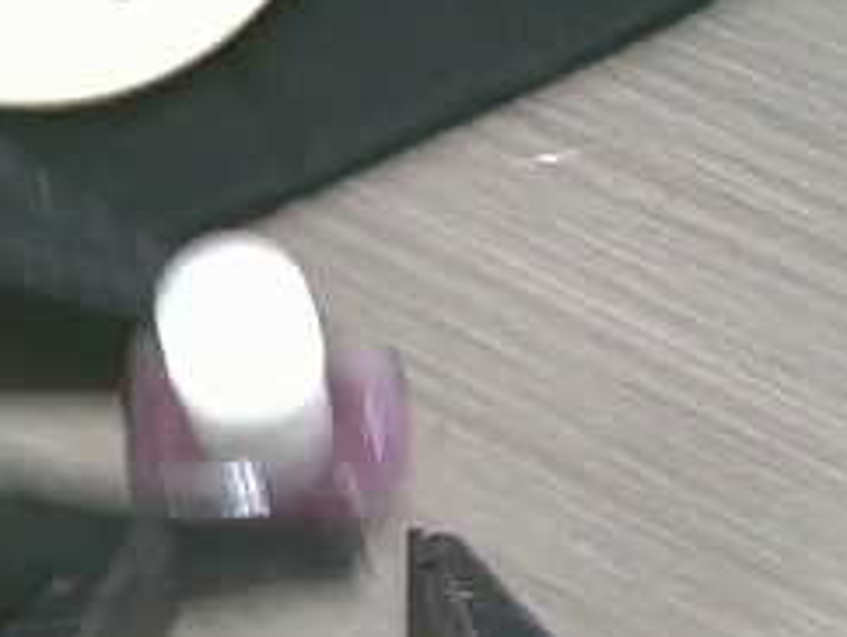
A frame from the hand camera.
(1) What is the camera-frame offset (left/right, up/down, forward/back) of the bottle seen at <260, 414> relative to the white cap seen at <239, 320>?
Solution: 0.002 metres right, 0.009 metres down and 0.002 metres back
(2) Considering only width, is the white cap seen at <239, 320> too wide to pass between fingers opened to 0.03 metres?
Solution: Nope
